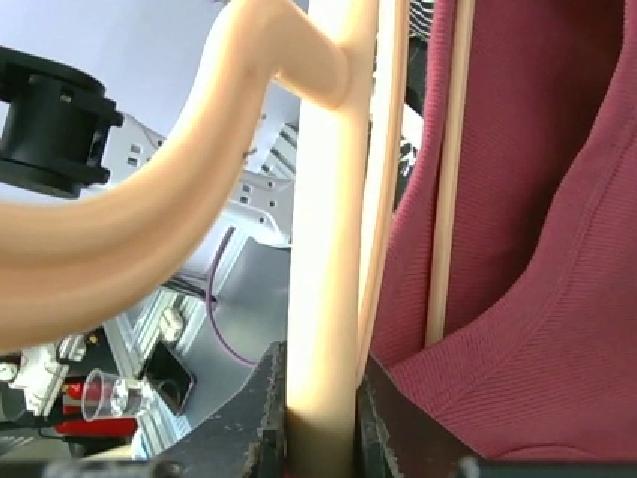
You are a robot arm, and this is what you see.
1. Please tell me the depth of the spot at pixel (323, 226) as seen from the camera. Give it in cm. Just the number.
9.5
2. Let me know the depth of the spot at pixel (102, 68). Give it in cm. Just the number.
74.7
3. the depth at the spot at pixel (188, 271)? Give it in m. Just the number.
0.958
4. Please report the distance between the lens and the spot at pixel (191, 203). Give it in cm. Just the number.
6.5
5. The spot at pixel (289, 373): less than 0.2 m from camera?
Yep.
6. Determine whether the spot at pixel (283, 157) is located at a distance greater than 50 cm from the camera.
Yep.
